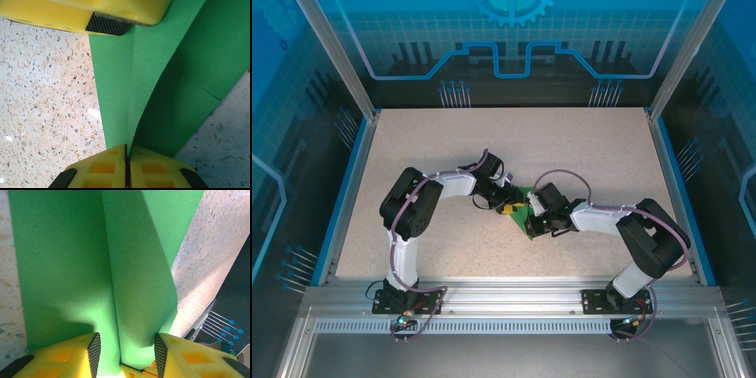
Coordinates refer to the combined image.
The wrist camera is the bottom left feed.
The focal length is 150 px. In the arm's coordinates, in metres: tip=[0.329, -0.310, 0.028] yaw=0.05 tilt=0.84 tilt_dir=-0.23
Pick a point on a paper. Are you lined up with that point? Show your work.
Paper: pixel (70, 249)
Going straight down, the gripper lands at: (109, 324)
Error right in the picture ≈ -0.013 m
Error up in the picture ≈ 0.059 m
Picture right, in the arm's axes = (cos(yaw), sin(yaw)) = (cos(0.05), sin(0.05)) = (0.999, 0.050)
Picture up, in the arm's axes = (-sin(yaw), cos(yaw)) = (-0.050, 0.999)
Move = error right * picture right + error up * picture up = -0.013 * (0.999, 0.050) + 0.059 * (-0.050, 0.999) = (-0.016, 0.058) m
Target = tip + move = (0.329, -0.310) + (-0.016, 0.058) = (0.313, -0.252) m
Length of the move = sqrt((-0.016)^2 + 0.058^2) = 0.060 m
Lined up (within 0.02 m)? 0.060 >= 0.02, so no
